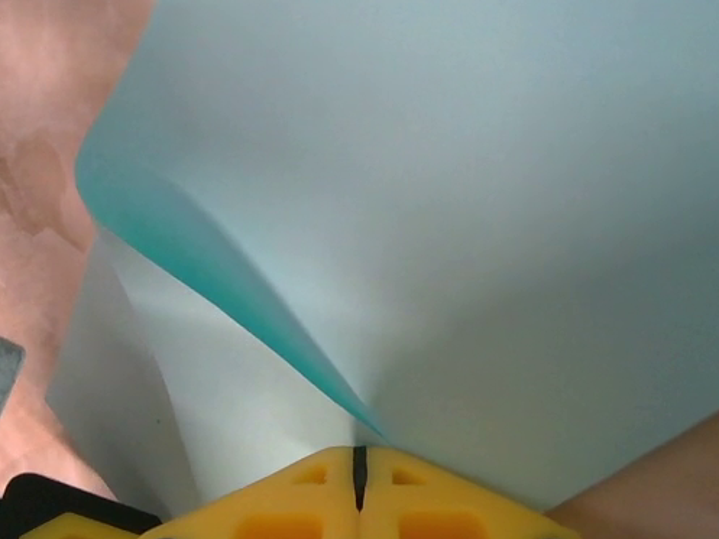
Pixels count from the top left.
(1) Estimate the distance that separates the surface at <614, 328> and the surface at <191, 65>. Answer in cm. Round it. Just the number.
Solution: 8
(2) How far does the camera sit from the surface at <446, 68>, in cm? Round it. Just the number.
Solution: 7
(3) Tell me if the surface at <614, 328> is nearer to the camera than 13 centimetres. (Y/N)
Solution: Y
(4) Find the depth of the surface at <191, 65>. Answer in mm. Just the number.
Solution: 95
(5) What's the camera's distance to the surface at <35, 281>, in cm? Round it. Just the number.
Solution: 16
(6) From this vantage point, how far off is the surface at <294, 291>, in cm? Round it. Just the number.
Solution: 9
